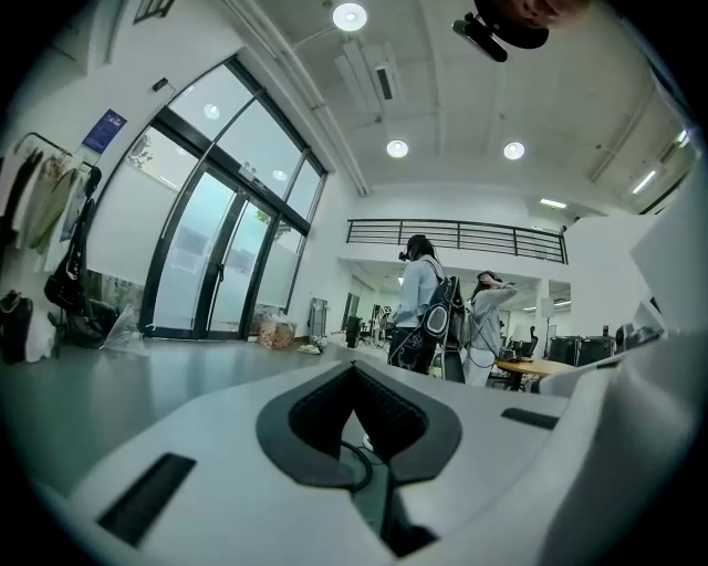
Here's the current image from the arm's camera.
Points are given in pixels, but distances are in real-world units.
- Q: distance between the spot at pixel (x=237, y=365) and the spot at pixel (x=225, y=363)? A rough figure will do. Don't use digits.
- fifteen centimetres
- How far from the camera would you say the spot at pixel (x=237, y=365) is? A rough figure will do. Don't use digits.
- one hundred sixty-six centimetres
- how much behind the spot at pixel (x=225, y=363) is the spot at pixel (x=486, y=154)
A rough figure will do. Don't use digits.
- one hundred sixty-eight centimetres
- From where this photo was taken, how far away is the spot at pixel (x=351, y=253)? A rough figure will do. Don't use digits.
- four hundred sixty-two centimetres
